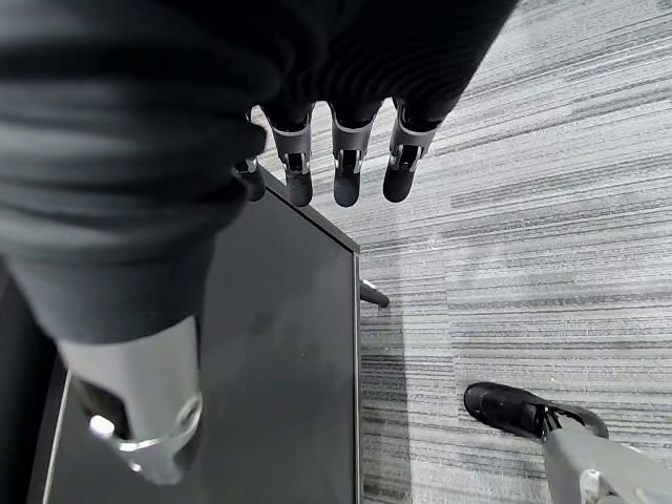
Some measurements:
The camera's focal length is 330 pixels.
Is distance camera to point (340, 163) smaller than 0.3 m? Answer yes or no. yes
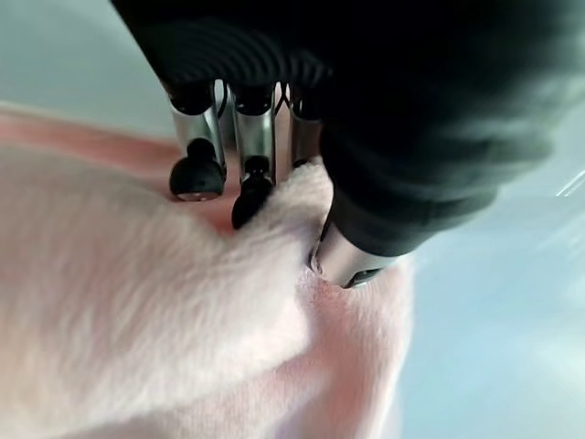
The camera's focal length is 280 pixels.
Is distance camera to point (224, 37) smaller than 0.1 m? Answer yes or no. yes
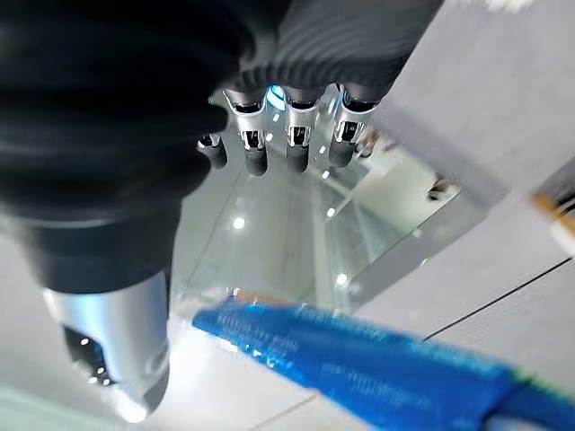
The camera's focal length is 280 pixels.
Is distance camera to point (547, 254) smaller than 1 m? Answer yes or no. yes
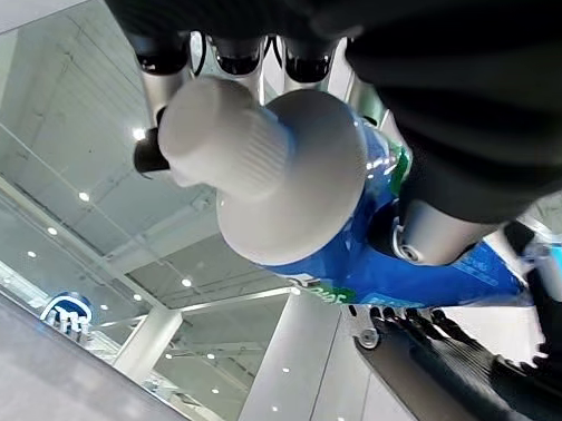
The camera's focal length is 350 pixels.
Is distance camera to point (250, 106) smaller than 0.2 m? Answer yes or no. yes
